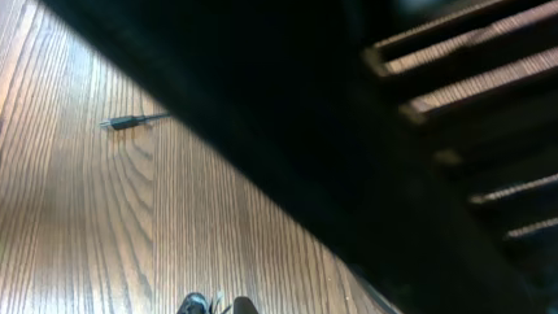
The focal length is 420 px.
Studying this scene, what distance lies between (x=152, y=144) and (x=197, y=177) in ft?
0.226

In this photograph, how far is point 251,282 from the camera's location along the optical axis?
349 millimetres

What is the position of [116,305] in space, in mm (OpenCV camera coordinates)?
(-141, 129, 347)

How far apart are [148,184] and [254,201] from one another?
0.363 feet

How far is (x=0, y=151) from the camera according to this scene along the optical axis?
455 mm

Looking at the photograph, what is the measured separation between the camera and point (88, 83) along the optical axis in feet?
1.629

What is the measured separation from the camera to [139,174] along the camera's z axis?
41.7 cm

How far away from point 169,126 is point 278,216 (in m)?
0.160

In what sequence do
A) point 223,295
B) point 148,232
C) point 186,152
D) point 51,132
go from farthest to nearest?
point 51,132 → point 186,152 → point 148,232 → point 223,295

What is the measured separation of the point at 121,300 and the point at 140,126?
0.188 meters

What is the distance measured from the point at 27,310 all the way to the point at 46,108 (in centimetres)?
24.5

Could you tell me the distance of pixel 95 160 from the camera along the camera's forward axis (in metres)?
0.432

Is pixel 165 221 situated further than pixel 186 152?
No

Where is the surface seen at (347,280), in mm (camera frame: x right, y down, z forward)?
(53, 99, 343)

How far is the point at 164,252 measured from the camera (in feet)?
1.213

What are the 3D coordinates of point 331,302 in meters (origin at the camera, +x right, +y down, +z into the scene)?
(0.040, 0.115, 0.335)

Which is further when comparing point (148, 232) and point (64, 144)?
point (64, 144)

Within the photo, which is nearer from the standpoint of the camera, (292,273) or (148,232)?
(292,273)

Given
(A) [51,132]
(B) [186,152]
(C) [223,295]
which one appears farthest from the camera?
(A) [51,132]

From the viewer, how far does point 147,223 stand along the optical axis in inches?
15.21

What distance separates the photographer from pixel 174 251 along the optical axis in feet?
1.212

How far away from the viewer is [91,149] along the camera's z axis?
0.440m

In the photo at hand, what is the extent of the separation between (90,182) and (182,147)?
103 millimetres
